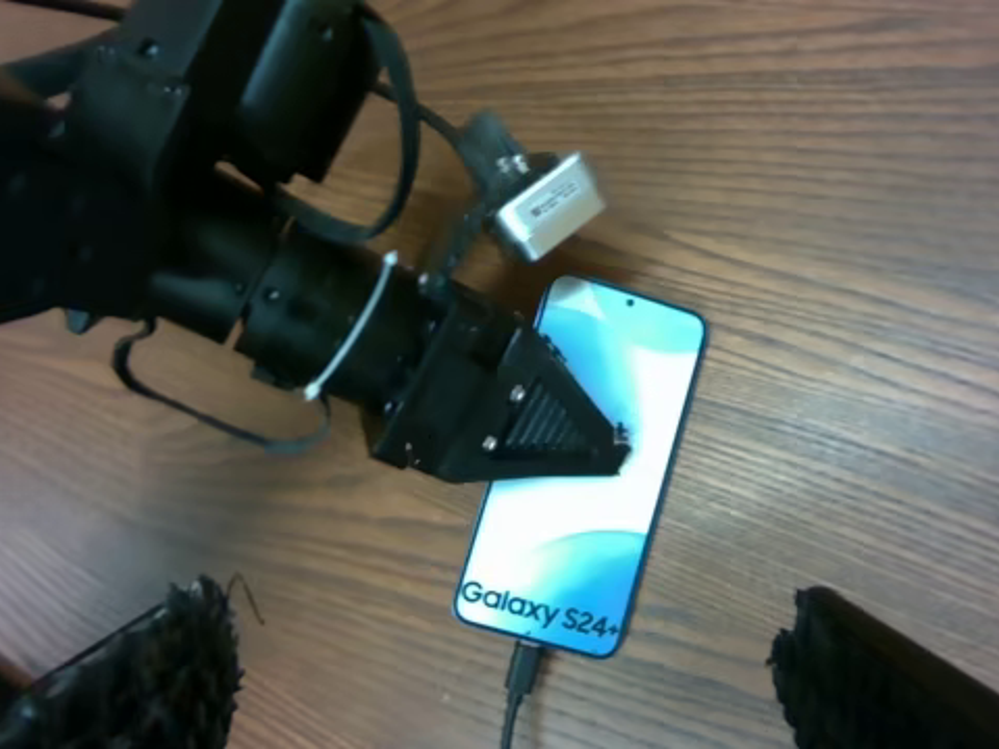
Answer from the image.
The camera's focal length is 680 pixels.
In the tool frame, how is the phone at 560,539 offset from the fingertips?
Right by 0.6 inches, down by 4.7 inches, forward by 6.7 inches
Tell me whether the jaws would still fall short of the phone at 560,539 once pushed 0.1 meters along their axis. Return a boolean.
True
